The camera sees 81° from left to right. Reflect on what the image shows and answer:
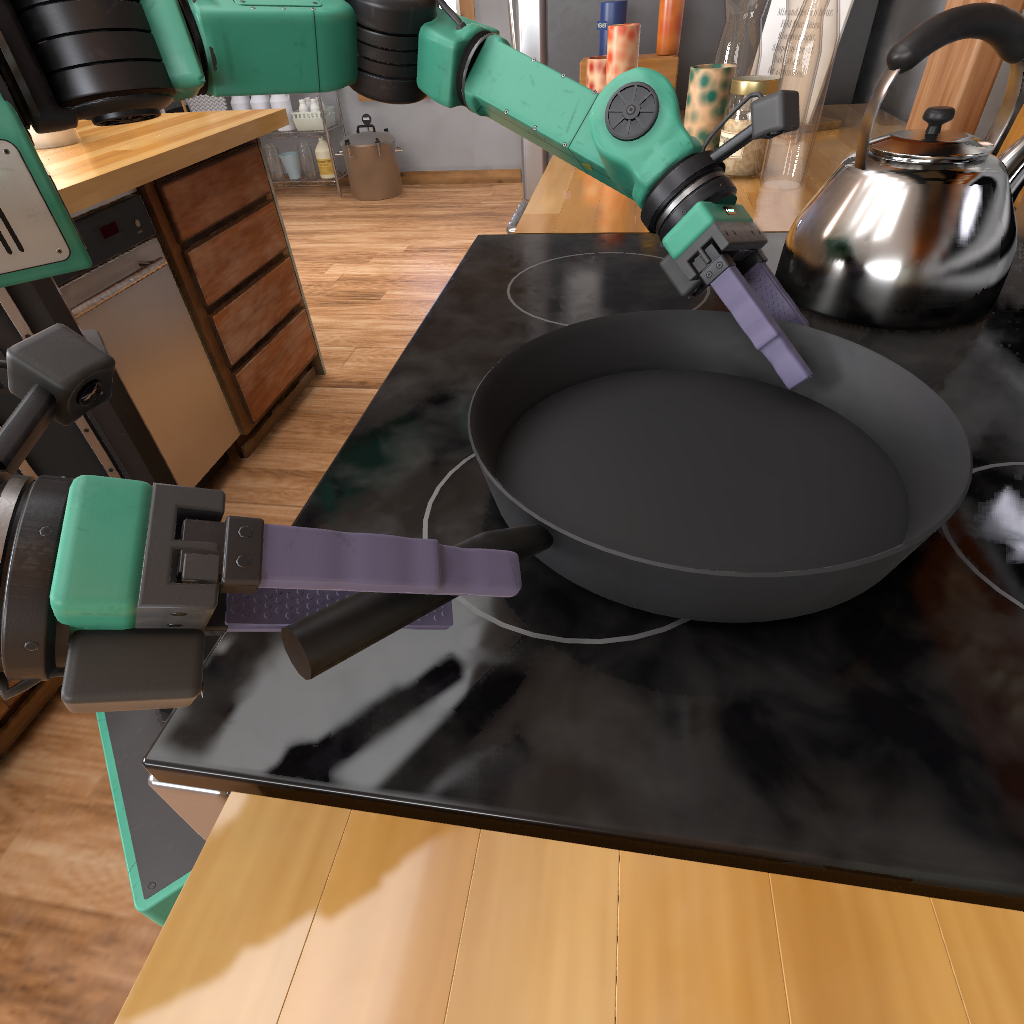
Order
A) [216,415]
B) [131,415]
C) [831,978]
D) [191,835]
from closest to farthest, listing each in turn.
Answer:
[831,978] → [131,415] → [191,835] → [216,415]

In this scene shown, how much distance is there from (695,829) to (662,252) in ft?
2.20

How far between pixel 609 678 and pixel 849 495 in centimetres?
20.3

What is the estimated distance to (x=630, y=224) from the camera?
82.1cm

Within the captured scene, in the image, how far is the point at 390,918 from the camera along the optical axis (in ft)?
0.71

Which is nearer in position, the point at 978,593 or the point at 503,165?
the point at 978,593

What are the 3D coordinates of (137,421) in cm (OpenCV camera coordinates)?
(-48.2, -11.6, 76.6)

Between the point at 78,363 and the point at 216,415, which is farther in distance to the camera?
the point at 216,415

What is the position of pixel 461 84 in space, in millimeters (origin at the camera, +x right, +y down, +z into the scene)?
(-47, -402, 560)

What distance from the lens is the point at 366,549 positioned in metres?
0.20

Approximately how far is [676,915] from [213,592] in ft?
0.64

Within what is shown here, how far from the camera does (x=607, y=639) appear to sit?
0.994ft

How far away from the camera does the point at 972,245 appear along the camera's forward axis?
0.50 meters

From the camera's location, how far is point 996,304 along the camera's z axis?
570mm

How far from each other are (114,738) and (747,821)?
3.730 ft

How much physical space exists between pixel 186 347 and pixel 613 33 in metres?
1.34

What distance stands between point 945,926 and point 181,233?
1.96 meters

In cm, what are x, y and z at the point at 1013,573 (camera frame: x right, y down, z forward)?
(27.1, 3.3, 32.1)

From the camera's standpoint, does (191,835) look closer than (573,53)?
Yes

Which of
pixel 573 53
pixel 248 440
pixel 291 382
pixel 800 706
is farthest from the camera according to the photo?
pixel 291 382

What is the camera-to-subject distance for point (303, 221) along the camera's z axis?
4.28 meters

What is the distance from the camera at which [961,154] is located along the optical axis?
488mm

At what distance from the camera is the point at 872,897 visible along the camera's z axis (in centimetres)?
21.4
